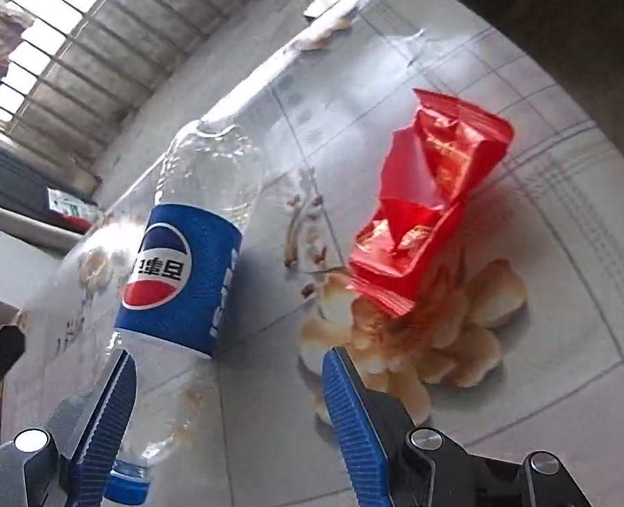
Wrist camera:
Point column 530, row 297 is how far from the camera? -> I'd estimate 5.2 inches.
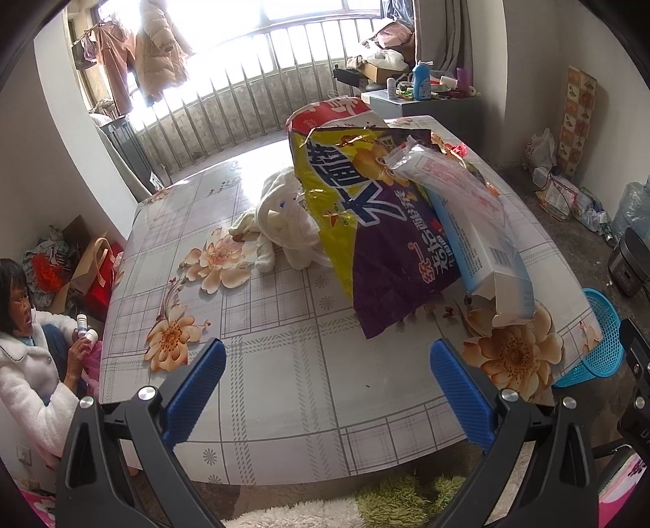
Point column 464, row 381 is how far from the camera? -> I'd estimate 2.9 inches.
